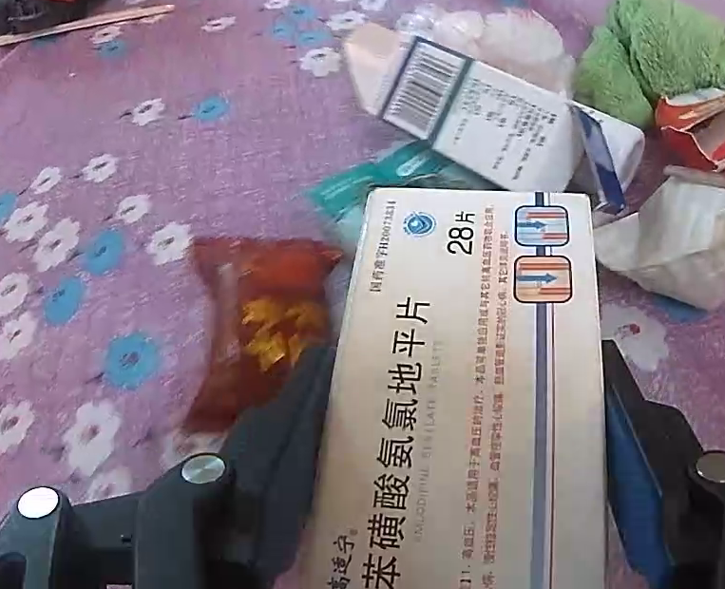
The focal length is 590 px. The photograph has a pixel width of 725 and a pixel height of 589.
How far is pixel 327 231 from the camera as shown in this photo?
0.707 ft

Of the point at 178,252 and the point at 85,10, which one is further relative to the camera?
the point at 85,10

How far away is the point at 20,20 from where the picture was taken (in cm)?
34.1

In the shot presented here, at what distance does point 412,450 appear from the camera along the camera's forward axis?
3.94 inches

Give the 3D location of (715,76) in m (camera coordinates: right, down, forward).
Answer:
(0.152, -0.092, 0.206)

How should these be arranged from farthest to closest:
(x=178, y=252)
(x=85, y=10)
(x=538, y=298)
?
1. (x=85, y=10)
2. (x=178, y=252)
3. (x=538, y=298)

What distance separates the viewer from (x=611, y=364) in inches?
4.12

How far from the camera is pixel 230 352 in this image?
0.15 m

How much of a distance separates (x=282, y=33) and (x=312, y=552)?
307 mm

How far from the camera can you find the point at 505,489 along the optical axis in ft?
0.30

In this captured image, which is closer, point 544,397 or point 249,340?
point 544,397

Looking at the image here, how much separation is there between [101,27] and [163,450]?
333 millimetres

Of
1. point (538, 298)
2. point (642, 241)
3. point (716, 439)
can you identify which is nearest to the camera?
point (538, 298)

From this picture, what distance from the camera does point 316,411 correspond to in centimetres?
10.5

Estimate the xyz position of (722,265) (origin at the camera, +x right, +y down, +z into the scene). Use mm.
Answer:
(106, -6, 150)

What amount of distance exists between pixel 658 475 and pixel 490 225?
0.07 metres

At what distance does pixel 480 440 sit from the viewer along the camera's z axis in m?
0.10

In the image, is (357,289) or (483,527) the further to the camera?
(357,289)

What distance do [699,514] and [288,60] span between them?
293mm

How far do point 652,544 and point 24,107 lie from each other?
1.214 ft

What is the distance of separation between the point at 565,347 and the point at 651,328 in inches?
3.32

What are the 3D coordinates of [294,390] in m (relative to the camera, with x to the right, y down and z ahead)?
(-0.013, 0.018, 0.106)

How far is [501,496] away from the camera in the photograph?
0.301 feet
